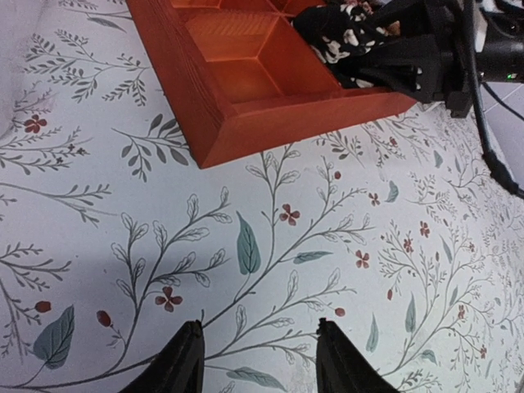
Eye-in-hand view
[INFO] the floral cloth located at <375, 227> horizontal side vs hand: Right.
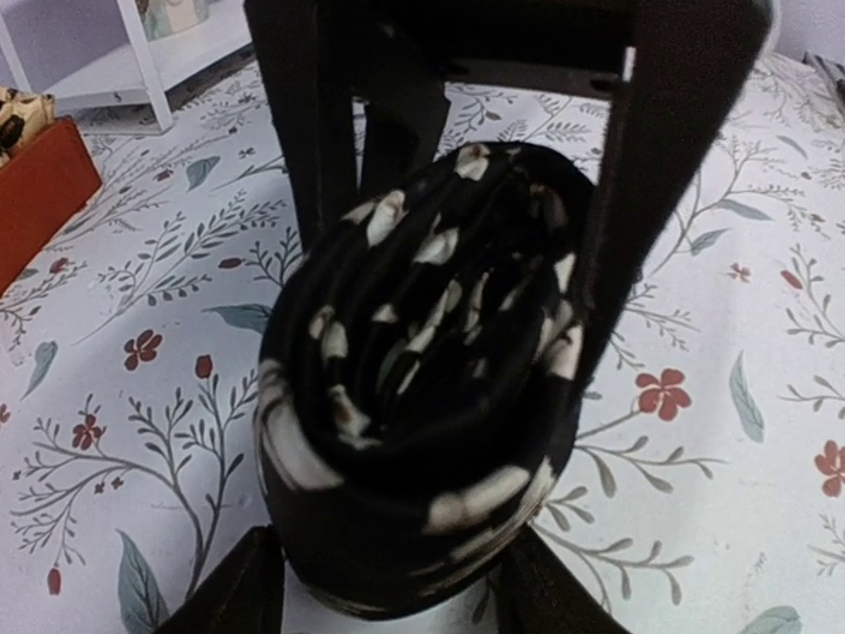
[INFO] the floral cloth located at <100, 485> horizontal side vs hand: Left.
